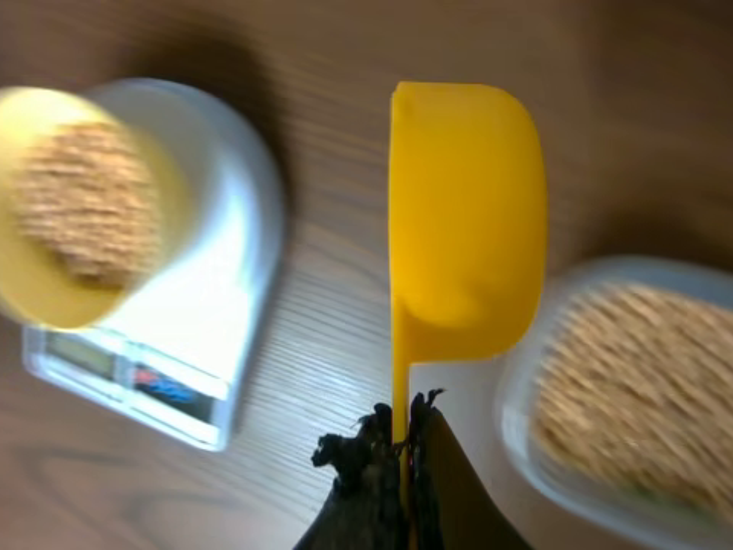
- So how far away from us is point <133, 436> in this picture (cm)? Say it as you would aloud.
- thirty-seven centimetres
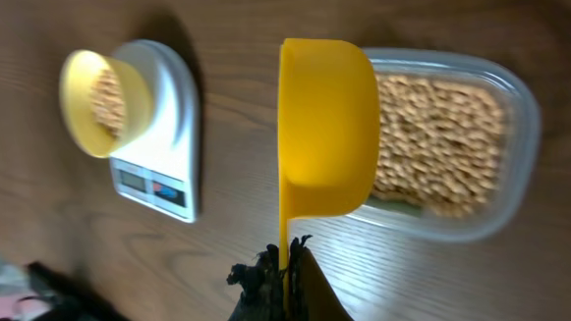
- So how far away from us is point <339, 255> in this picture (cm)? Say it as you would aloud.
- thirty-three centimetres
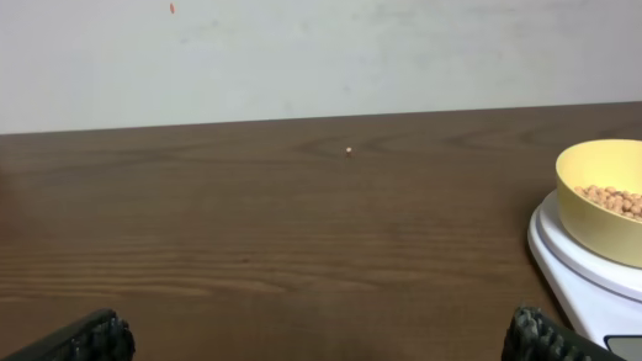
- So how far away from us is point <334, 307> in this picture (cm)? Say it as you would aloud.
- thirty centimetres
